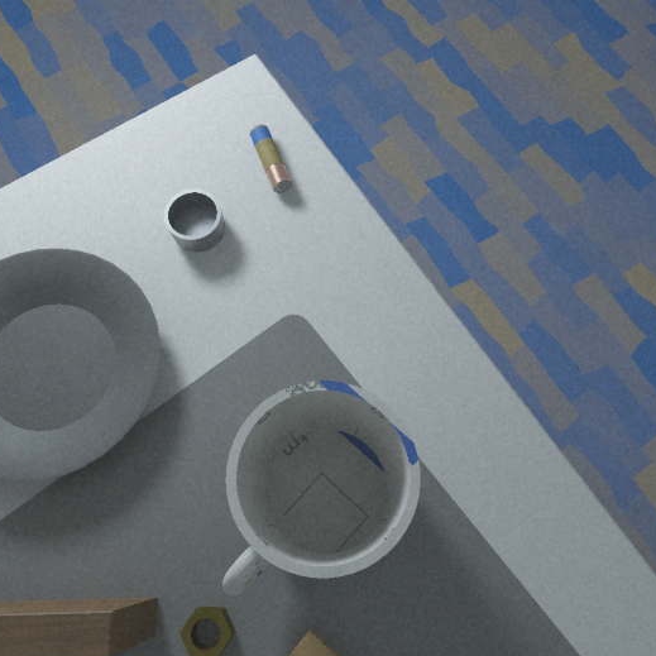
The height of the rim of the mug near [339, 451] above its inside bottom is 9.0 centimetres.
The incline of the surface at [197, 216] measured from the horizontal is 0°.
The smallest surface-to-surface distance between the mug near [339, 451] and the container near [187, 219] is 14.0 centimetres.
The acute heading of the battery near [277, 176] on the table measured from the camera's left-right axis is 69°.
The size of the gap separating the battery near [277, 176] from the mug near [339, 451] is 16.7 centimetres.
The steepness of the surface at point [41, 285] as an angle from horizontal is 27°.
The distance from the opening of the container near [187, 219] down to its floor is 1.5 centimetres.
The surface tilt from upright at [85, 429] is 63°.
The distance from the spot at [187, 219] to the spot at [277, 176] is 6.9 centimetres.
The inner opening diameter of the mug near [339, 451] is 8.2 centimetres.
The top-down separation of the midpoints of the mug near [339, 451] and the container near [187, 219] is 20.2 centimetres.
